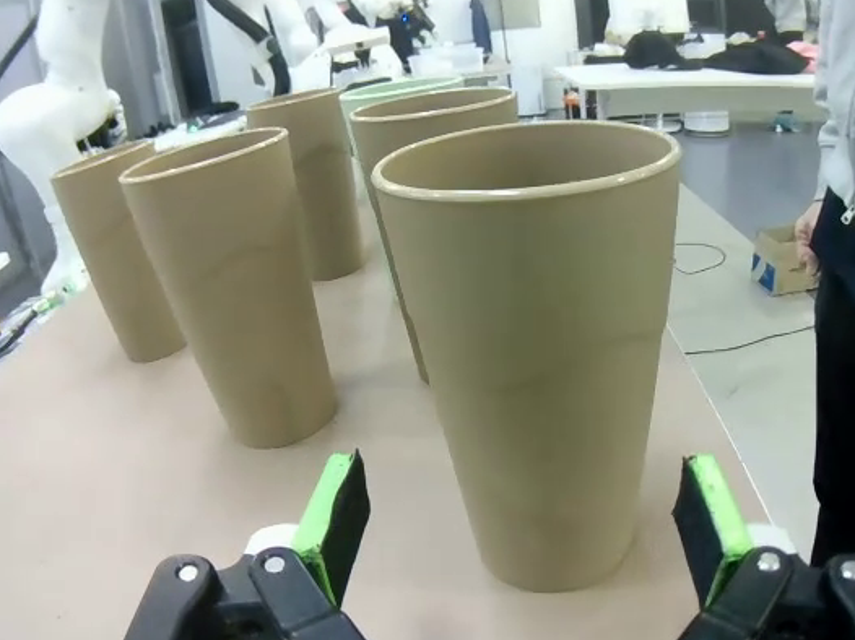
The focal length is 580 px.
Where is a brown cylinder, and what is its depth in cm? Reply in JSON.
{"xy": [88, 192], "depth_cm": 33.8}
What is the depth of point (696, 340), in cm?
200.8
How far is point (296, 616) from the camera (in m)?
0.08
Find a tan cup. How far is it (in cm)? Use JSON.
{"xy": [530, 233], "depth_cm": 13.2}
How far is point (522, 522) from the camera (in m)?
0.19
